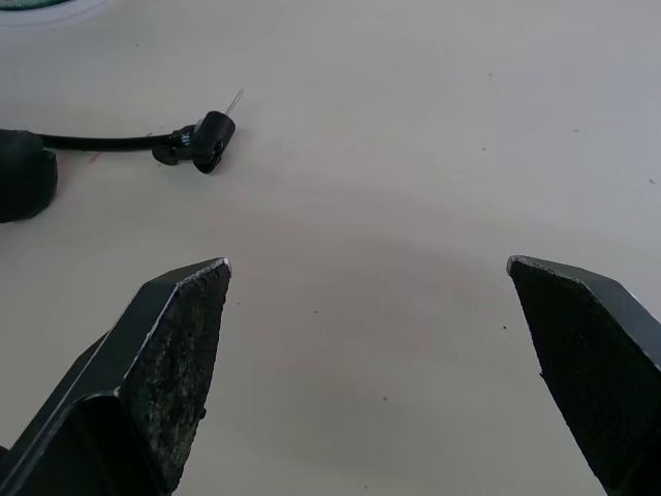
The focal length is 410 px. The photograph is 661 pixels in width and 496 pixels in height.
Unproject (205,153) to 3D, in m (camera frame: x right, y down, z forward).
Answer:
(-0.064, -0.047, 0.209)

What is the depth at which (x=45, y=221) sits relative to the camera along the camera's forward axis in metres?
0.198

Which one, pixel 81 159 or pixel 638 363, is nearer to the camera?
pixel 638 363

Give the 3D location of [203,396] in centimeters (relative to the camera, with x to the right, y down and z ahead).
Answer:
(-2.5, 3.0, 8.0)

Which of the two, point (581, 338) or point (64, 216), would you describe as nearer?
point (581, 338)

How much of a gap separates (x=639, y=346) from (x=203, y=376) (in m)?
0.075

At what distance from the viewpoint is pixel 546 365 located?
8.5 cm

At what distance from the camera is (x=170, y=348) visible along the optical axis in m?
0.069

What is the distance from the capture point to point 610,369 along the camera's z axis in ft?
0.218

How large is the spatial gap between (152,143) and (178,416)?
18.6 centimetres

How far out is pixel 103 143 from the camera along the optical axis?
22.7 centimetres

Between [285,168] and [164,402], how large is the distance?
0.152 meters

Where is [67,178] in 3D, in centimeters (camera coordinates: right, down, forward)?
(-13.9, -3.6, 21.5)

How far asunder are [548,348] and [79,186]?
22.3cm

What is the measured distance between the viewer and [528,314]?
9.3cm

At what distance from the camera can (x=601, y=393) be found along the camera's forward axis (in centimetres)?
6.8

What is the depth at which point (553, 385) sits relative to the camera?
0.271 ft

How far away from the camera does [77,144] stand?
22.9cm

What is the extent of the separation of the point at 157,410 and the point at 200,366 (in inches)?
0.68

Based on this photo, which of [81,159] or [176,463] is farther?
[81,159]
